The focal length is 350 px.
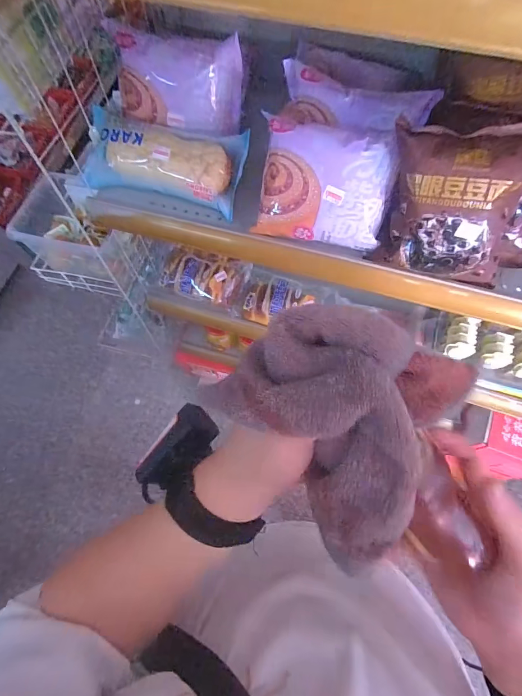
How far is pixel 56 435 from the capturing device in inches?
56.08

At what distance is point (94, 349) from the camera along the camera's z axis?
1.509 m

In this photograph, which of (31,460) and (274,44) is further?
(31,460)

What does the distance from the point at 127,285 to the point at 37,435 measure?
1.059m

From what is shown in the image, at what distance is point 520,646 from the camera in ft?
0.724

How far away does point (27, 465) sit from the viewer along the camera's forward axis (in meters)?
1.387

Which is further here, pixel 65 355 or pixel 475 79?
pixel 65 355

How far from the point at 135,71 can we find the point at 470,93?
41.2 centimetres

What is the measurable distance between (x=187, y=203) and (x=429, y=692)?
0.548 metres

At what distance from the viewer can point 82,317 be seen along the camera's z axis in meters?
1.518

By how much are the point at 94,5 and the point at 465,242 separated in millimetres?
528

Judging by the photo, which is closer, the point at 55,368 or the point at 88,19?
the point at 88,19

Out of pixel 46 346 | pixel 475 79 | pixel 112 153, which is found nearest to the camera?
pixel 475 79

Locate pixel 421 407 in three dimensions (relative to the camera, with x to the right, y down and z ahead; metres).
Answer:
(0.081, 0.030, 0.177)

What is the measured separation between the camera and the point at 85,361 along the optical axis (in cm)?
149.8

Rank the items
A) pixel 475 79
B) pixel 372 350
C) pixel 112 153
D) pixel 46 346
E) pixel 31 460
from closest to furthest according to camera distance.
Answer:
pixel 372 350 → pixel 475 79 → pixel 112 153 → pixel 31 460 → pixel 46 346

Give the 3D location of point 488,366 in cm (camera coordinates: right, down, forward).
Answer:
(41.7, 3.5, 64.2)

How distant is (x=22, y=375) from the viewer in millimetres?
1510

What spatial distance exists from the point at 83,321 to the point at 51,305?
0.181 metres

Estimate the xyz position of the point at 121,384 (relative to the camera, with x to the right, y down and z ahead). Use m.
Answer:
(-0.604, 0.157, 1.514)

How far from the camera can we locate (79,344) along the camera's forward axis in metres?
1.504

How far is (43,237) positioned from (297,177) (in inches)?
19.56

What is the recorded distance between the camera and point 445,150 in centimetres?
33.7
